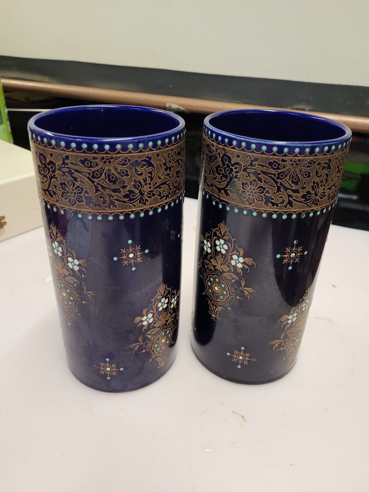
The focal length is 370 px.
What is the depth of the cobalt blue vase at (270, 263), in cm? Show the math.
Endpoints: (278, 110), (256, 384)
True size ~ 23.1 cm
Apparent size = sqrt((278 - 256)**2 + (384 - 110)**2) = 275 px
Distance = focal length * true size / apparent size = 370 * 23.1 / 275 = 31.1 cm
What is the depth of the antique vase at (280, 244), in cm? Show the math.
Endpoints: (286, 110), (222, 377)
True size ~ 23.1 cm
Apparent size = sqrt((286 - 222)**2 + (377 - 110)**2) = 275 px
Distance = focal length * true size / apparent size = 370 * 23.1 / 275 = 31.1 cm
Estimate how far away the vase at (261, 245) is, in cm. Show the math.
Endpoints: (284, 110), (239, 383)
True size ~ 23.3 cm
Apparent size = sqrt((284 - 239)**2 + (383 - 110)**2) = 277 px
Distance = focal length * true size / apparent size = 370 * 23.3 / 277 = 31.1 cm
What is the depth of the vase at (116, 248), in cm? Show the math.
Endpoints: (105, 106), (105, 391)
True size ~ 22.9 cm
Apparent size = 391 - 106 = 285 px
Distance = focal length * true size / apparent size = 370 * 22.9 / 285 = 29.7 cm
